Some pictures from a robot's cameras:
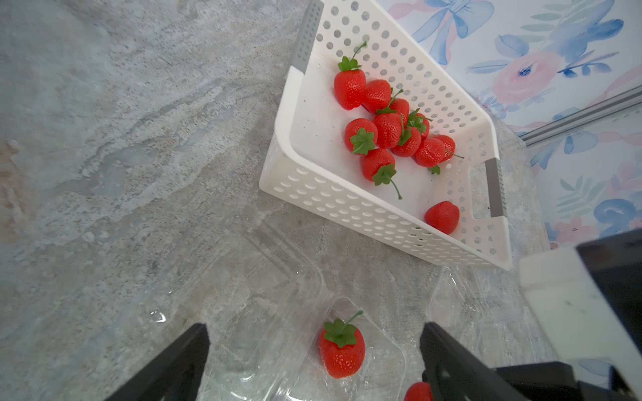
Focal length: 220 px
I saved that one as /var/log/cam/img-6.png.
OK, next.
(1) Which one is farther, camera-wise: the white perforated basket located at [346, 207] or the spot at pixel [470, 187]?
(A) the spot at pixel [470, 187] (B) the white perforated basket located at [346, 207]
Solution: (A)
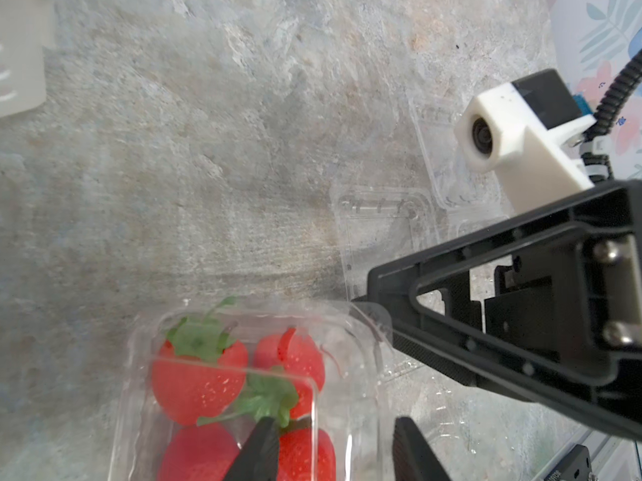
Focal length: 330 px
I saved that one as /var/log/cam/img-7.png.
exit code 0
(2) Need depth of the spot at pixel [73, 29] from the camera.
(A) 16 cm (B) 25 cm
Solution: (A)
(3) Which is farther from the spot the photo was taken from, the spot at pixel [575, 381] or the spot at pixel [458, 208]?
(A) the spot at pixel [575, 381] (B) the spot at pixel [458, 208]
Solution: (B)
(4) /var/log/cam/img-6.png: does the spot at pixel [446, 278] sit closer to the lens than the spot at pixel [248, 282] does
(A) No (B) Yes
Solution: (A)
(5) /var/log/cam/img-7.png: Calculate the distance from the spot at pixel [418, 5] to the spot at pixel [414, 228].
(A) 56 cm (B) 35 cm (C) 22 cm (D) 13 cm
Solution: (C)
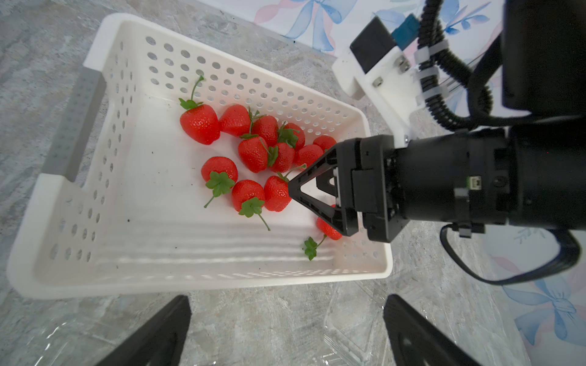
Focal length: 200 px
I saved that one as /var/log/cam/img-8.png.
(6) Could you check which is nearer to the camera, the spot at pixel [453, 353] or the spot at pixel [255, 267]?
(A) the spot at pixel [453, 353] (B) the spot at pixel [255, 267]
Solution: (A)
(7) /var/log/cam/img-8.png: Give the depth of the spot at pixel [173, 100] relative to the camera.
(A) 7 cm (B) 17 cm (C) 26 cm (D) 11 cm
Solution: (C)
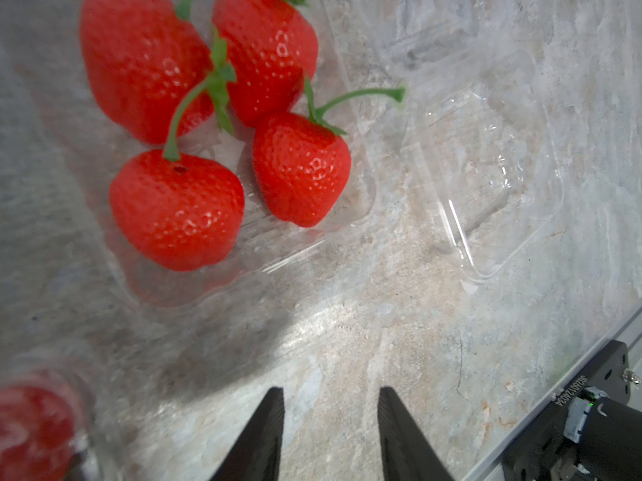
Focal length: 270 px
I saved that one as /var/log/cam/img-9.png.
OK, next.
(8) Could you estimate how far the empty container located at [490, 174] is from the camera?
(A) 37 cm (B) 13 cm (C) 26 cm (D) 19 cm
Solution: (D)
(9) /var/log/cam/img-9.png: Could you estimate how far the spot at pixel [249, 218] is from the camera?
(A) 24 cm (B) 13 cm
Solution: (B)
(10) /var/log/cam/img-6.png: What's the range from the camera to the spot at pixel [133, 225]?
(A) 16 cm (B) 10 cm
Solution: (A)
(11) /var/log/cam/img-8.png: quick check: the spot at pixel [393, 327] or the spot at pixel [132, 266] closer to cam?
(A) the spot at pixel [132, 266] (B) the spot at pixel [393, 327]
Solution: (B)
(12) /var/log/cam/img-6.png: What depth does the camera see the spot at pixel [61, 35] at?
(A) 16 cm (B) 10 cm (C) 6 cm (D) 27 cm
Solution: (A)
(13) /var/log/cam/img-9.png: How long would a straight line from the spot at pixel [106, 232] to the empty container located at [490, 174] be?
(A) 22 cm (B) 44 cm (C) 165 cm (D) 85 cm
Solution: (A)
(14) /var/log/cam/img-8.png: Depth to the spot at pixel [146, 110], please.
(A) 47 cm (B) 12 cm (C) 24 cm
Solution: (C)
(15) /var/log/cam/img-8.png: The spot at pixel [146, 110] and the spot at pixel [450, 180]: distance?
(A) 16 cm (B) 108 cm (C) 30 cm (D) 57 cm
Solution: (C)
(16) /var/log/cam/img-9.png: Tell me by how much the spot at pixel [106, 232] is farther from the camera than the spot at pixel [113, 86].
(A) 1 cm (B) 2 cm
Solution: (B)
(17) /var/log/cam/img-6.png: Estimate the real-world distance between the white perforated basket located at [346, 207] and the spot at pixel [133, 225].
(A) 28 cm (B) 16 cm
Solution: (B)
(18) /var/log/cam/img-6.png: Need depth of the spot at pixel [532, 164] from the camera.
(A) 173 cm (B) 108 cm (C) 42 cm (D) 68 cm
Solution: (D)
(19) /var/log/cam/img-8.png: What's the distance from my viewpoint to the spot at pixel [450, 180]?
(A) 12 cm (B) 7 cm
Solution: (A)
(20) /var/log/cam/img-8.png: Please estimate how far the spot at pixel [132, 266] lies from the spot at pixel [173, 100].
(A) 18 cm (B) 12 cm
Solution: (A)
